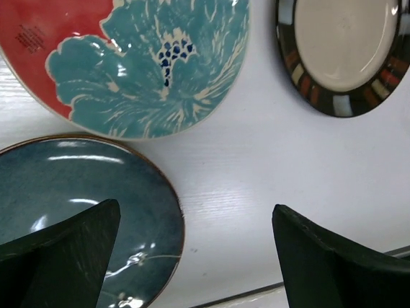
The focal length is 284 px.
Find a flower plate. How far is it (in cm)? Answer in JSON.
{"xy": [134, 65], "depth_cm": 25.4}
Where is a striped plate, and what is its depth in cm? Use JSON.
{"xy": [347, 49], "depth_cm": 35.2}
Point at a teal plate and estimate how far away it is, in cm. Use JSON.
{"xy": [62, 209], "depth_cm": 26.5}
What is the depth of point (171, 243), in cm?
30.6
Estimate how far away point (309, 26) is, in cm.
32.2
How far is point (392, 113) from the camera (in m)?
0.414
